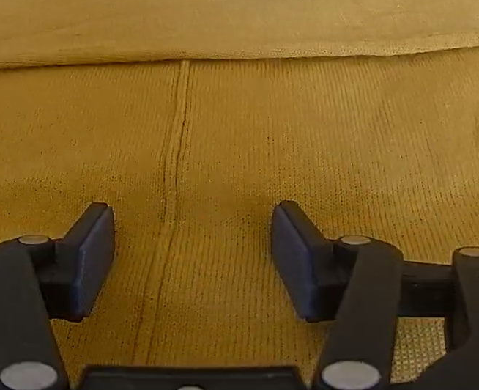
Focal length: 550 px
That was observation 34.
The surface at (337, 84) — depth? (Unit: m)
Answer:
0.193 m.
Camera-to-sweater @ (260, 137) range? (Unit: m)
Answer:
0.177 m.
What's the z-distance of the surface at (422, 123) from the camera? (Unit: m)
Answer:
0.176 m.
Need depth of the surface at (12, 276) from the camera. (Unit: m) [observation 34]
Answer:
0.083 m.
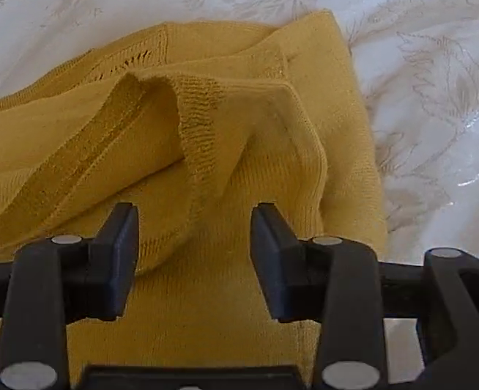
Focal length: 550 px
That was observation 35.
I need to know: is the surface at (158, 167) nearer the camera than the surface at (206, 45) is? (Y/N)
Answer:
Y.
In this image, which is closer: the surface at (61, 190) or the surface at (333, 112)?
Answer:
The surface at (61, 190).
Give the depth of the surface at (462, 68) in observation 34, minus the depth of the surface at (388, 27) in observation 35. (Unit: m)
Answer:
-0.066 m.
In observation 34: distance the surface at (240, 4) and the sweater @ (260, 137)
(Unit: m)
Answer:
0.092 m.
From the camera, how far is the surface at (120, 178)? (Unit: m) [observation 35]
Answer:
0.172 m.
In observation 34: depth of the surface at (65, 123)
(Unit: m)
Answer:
0.188 m.
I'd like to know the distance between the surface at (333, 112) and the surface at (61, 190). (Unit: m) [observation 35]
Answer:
0.113 m.
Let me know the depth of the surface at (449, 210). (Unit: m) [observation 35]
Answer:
0.188 m.
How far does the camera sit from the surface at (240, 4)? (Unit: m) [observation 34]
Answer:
0.238 m.
